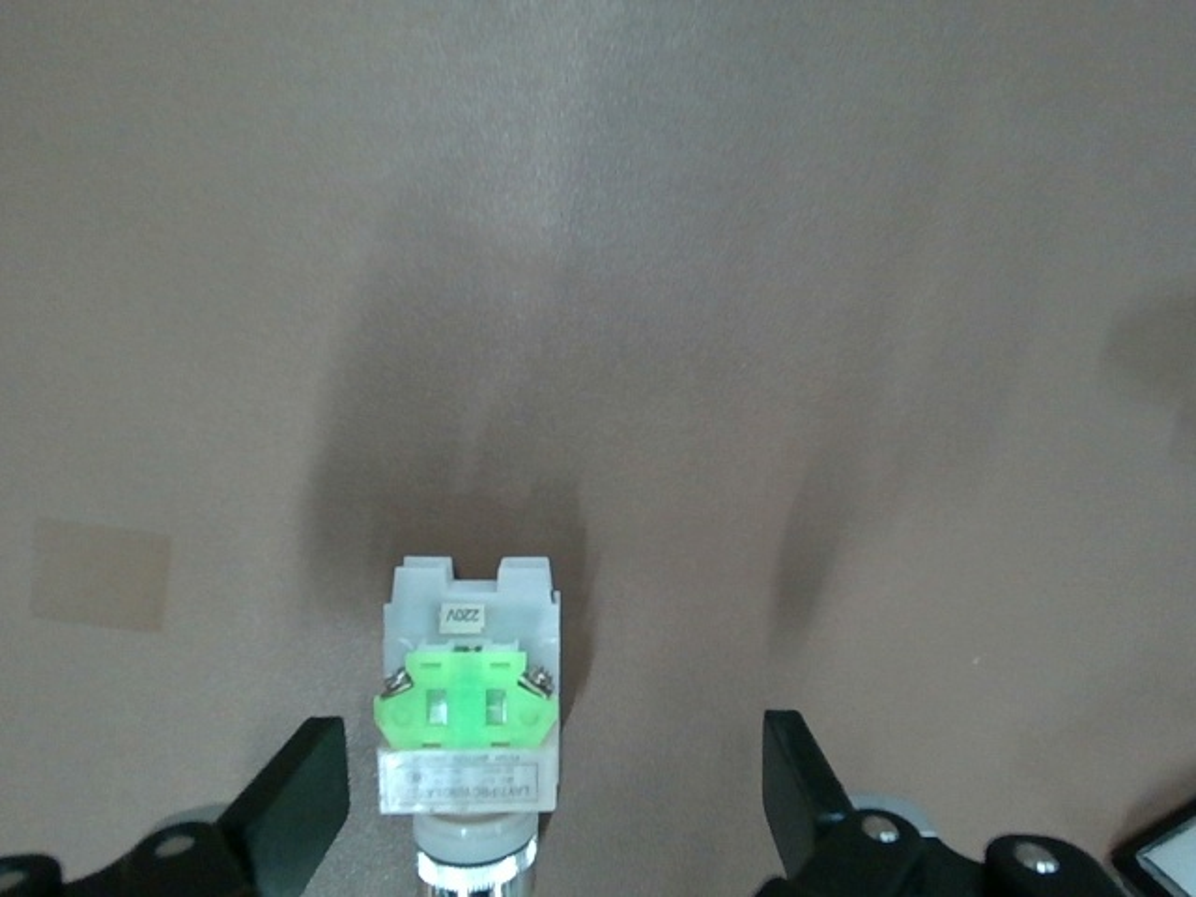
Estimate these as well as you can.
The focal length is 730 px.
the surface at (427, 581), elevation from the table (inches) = 0.6
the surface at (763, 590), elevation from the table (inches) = 0.0
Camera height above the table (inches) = 6.6
